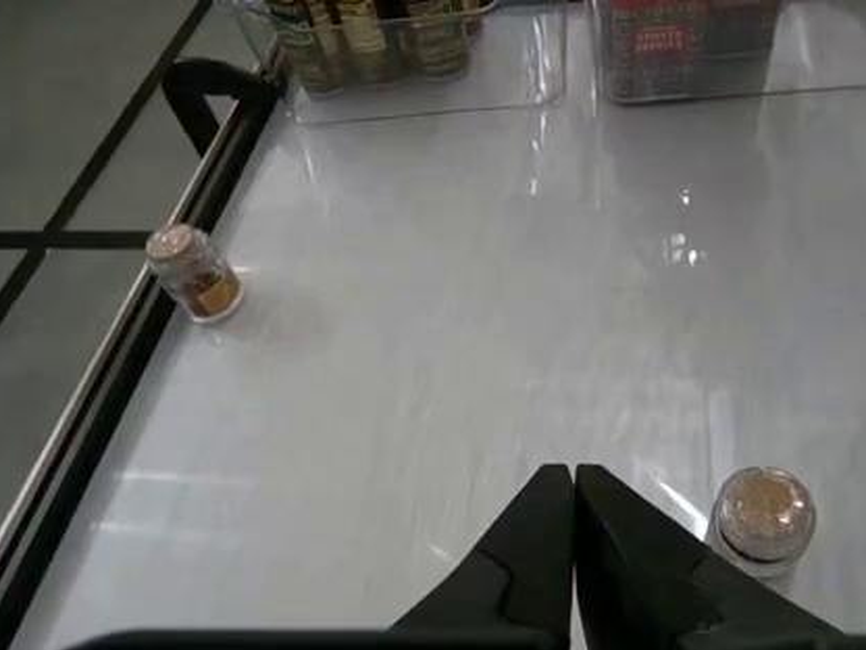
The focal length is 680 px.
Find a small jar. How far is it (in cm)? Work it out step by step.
Location: (188, 263)
Edge pixels: (162, 229), (224, 315)
Apparent span = sqrt((224 - 162)^2 + (315 - 229)^2) = 106 px
Actual span ≈ 6.3 cm
Distance from the camera = focal length * actual span / apparent span = 680 * 6.3 / 106 = 40.4 cm
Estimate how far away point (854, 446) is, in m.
0.34
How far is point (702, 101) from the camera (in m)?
0.49
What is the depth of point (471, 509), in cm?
34.6
